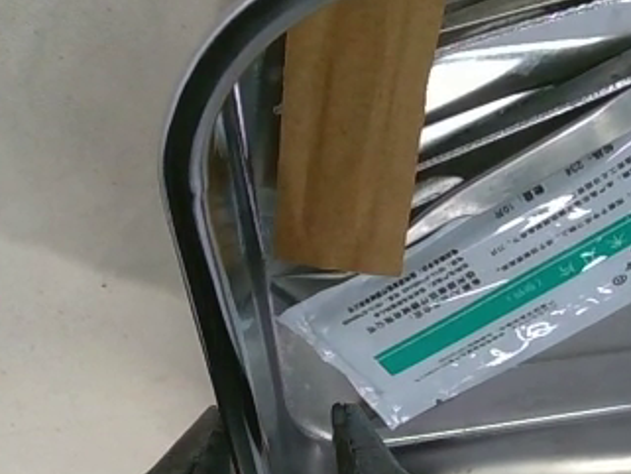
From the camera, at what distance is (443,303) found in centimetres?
16.4

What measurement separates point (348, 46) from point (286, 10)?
0.03 meters

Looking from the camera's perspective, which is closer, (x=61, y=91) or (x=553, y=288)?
(x=61, y=91)

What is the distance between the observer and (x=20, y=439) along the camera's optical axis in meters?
0.19

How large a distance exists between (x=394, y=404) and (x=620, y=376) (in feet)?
0.19

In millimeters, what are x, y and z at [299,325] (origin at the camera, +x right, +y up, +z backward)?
(-3, -19, -166)

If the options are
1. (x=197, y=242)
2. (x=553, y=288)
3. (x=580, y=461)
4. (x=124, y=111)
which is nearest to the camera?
(x=197, y=242)

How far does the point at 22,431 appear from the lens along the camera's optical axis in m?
0.19

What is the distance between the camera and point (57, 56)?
12.7 cm

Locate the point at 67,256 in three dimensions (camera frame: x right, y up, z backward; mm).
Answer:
(-49, -4, -153)

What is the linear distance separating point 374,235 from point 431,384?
0.185 feet

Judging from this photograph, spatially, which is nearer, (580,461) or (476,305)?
(476,305)

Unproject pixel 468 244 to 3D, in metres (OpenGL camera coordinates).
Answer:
(0.031, -0.002, -0.156)

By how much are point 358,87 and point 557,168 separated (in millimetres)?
46

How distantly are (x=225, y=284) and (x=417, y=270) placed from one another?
0.173ft

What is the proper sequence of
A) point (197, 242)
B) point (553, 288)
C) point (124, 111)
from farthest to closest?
point (553, 288), point (124, 111), point (197, 242)

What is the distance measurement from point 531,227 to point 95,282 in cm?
9.0

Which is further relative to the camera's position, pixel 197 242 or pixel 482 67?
pixel 482 67

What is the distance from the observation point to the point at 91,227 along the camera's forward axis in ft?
0.49

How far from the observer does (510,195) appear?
14.9 centimetres

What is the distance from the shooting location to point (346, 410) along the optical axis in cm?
13.7

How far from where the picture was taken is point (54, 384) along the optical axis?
17.7cm

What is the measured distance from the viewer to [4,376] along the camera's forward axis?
0.570ft
